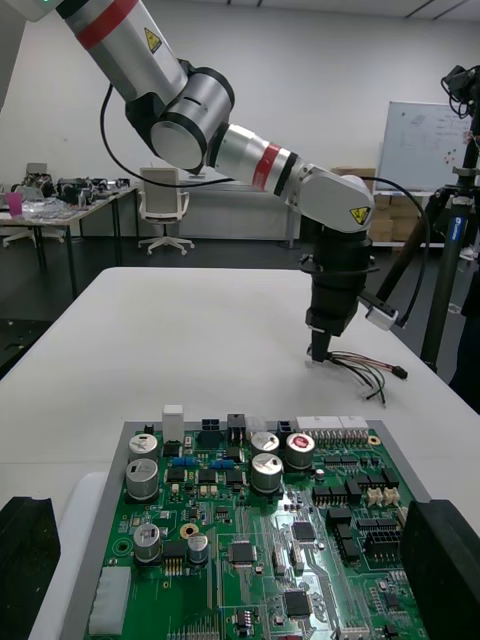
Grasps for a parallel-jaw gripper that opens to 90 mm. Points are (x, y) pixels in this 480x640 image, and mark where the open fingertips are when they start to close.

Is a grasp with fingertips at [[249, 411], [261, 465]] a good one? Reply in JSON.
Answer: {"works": false, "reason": "misses"}

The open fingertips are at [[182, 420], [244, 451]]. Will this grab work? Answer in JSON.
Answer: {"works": false, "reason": "blocked"}

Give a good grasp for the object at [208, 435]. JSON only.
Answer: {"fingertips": [[209, 463], [211, 414]]}

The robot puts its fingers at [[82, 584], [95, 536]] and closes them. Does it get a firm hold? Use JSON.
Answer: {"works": false, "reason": "misses"}

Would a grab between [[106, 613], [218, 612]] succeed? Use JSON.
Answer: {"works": false, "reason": "misses"}

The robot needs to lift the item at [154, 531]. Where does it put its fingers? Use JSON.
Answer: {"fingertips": [[166, 584], [174, 521]]}

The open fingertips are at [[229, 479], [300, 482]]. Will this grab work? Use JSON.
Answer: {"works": true}

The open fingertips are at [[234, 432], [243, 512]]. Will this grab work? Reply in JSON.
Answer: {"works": false, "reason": "slips"}

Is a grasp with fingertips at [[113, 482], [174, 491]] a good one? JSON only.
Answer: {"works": true}

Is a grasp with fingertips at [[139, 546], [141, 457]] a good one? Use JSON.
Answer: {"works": false, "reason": "blocked"}

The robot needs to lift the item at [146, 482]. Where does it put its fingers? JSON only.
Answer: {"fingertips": [[107, 492], [177, 481]]}

